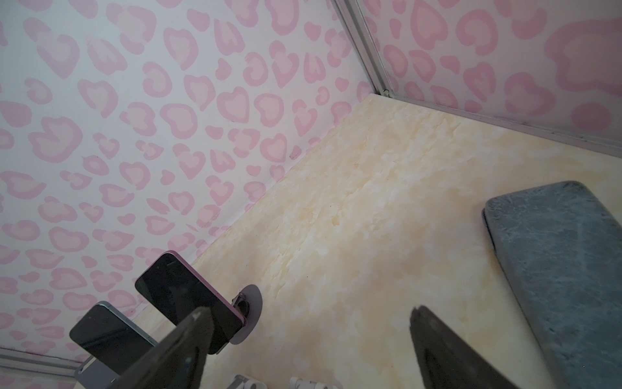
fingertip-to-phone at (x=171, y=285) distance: 11.0 inches
